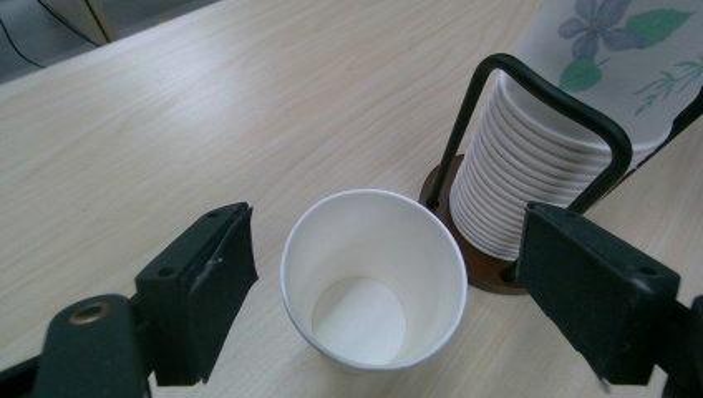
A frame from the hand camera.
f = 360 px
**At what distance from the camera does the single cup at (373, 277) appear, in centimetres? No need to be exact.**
22 centimetres

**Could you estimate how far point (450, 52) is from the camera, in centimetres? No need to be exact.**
36 centimetres

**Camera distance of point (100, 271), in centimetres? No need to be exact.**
21 centimetres

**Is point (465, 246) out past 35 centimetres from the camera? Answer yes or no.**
no

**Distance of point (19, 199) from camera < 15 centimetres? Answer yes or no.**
no

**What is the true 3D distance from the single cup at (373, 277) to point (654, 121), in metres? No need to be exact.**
0.15 metres

